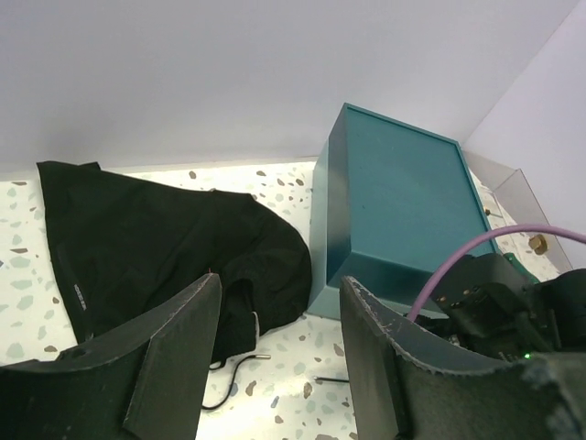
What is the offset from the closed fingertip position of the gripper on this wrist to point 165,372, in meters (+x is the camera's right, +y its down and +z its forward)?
(-0.024, 0.012, -0.063)

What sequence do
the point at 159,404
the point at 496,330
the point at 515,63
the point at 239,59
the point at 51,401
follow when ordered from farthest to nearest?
1. the point at 515,63
2. the point at 239,59
3. the point at 496,330
4. the point at 159,404
5. the point at 51,401

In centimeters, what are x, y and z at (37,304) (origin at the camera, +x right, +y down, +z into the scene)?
(-31.2, 9.8, 42.1)

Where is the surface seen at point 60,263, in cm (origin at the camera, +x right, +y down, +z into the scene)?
(-30.0, 5.1, 44.5)

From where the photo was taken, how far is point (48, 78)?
45.6 centimetres

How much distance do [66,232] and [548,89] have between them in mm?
1007

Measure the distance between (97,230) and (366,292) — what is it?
1.513 feet

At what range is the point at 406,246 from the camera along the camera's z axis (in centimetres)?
44.9

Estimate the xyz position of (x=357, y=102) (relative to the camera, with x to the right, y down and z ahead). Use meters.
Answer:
(0.119, -0.245, 0.723)

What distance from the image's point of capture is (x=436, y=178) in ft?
1.867

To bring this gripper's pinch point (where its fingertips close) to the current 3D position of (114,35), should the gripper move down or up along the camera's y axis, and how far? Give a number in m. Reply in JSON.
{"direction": "up", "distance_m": 0.263}

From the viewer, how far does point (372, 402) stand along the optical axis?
0.289 ft

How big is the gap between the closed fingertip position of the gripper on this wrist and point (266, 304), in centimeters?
31.5

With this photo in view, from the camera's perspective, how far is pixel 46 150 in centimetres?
52.9

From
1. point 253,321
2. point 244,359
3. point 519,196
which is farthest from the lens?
point 519,196

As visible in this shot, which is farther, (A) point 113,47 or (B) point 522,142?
(B) point 522,142

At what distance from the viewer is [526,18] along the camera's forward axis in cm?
72.5

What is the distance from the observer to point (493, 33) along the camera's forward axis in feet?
2.370

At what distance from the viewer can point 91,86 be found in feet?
1.593

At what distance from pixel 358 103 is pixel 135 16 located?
432mm

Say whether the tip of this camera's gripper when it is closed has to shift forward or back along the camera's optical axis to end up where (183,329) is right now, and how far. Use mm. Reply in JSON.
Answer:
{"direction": "back", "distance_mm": 50}

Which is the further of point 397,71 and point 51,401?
point 397,71

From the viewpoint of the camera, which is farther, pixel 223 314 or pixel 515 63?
pixel 515 63

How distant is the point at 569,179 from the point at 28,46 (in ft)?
3.345

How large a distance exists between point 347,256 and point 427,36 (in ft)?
1.606

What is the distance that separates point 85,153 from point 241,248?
29.5cm

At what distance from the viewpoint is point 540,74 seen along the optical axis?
83.1 cm
